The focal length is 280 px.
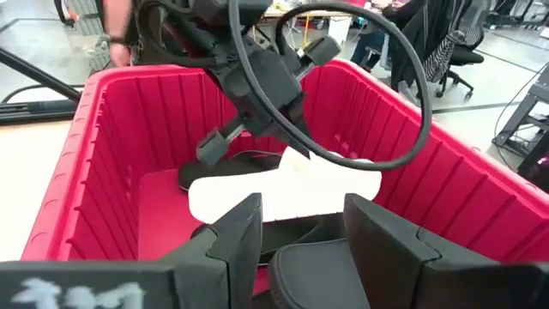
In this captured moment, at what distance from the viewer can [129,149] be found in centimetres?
47.8

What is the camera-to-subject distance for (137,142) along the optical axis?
0.49 metres

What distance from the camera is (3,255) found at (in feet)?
1.26

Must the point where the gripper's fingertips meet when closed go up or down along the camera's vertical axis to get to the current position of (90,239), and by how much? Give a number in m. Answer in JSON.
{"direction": "down", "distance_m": 0.054}

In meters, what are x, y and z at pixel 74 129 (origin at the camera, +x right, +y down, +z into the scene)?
(-0.217, -0.029, 0.296)

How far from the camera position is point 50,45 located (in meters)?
3.14

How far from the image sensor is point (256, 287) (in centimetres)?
37.4

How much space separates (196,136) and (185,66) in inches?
11.24

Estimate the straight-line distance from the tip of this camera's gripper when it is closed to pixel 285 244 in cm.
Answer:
32.0

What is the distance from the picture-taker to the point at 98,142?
0.31 meters

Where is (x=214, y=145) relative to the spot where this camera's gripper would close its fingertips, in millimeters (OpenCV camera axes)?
(-72, -29, 170)

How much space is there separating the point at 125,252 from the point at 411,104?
0.43 metres

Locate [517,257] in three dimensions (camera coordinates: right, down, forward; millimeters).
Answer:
(250, 105, 284)

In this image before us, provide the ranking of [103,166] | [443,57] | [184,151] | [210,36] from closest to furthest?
[210,36], [103,166], [184,151], [443,57]

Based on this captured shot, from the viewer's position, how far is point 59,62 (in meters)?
2.79

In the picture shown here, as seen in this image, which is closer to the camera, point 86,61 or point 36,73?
point 36,73

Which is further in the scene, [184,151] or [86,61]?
[86,61]

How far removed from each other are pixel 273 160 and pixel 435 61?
7.646 ft

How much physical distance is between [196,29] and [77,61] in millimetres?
3386

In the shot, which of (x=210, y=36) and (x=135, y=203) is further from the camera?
(x=135, y=203)

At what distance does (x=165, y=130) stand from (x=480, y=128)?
299.4cm

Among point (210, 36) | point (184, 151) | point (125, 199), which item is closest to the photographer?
point (210, 36)

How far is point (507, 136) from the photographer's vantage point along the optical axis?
2343 millimetres

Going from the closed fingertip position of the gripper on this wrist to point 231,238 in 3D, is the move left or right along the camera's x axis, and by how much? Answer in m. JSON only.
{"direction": "left", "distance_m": 0.021}

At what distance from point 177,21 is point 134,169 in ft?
1.10

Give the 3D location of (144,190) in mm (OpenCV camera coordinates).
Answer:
(-237, 61, 500)

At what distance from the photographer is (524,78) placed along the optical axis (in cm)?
375.1
